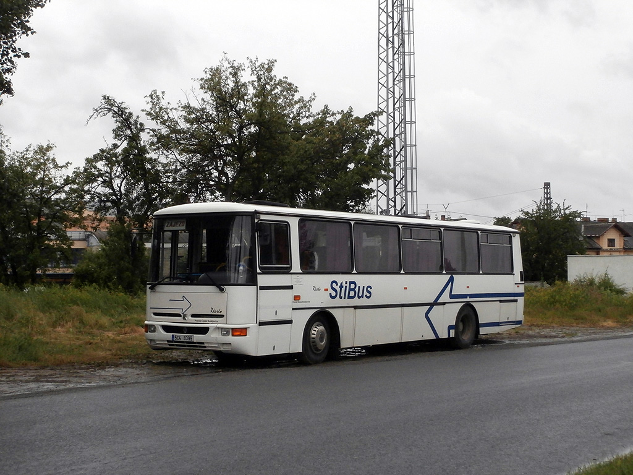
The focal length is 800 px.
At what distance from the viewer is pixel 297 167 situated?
135 ft

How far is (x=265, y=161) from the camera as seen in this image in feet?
134

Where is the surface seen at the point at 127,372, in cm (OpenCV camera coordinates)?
(-311, 221, 1314)

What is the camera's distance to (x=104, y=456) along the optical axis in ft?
22.0

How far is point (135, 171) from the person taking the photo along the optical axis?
41.7 meters

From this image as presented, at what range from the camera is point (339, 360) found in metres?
15.8

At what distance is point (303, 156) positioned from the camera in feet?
136

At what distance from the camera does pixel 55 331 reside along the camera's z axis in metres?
18.8

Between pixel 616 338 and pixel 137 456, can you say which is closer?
pixel 137 456

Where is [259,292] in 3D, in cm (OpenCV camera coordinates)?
(-96, 94, 1352)

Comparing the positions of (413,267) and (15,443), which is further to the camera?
(413,267)

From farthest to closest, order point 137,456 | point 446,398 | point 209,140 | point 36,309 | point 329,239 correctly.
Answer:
point 209,140, point 36,309, point 329,239, point 446,398, point 137,456

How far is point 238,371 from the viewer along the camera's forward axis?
1339 cm

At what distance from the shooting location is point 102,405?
9.27 meters

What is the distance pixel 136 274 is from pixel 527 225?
41014mm

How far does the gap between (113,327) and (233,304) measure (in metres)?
8.32

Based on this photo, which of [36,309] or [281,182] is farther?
[281,182]

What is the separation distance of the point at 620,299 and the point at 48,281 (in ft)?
118

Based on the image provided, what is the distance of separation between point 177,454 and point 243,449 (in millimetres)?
593

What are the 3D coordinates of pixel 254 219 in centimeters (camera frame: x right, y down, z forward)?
(-105, -30, 1366)

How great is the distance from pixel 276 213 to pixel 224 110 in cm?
2842

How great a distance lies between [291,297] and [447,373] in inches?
119

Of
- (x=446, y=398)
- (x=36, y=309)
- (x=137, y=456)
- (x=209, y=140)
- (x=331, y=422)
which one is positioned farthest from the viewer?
(x=209, y=140)
